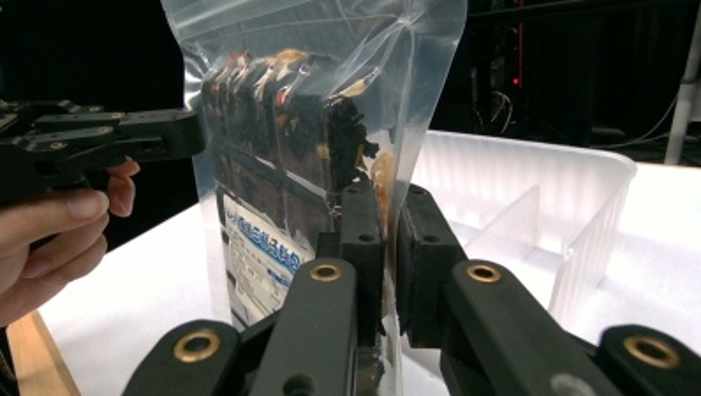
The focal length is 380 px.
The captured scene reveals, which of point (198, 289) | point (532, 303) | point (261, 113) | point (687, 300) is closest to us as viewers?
point (532, 303)

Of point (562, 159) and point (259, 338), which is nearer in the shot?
point (259, 338)

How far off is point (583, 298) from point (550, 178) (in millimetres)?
93

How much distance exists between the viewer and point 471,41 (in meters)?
1.699

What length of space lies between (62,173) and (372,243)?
18.4 cm

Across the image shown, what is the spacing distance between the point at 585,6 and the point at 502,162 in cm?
82.3

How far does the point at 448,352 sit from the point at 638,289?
27.6 cm

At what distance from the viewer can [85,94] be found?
37.81 inches

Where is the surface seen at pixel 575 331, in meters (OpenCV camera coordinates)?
(0.151, 0.090, 0.257)

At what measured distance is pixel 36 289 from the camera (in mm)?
239

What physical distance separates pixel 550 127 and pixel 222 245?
1.914 metres

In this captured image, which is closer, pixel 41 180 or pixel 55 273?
pixel 41 180

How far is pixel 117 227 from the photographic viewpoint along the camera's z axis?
1077 mm

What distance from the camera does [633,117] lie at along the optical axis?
5.631 feet

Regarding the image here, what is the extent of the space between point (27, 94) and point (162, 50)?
1.157 ft

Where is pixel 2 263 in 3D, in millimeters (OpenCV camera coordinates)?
(-191, 36, 208)

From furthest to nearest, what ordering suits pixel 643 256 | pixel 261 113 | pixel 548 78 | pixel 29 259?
pixel 548 78 → pixel 643 256 → pixel 29 259 → pixel 261 113

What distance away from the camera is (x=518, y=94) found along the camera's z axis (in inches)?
76.23

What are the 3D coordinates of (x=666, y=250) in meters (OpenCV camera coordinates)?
(0.250, 0.042, 0.302)

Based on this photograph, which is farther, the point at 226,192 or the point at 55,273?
the point at 55,273

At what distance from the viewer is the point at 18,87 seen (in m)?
0.861

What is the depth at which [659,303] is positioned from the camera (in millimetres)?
262

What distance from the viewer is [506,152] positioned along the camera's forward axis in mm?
322
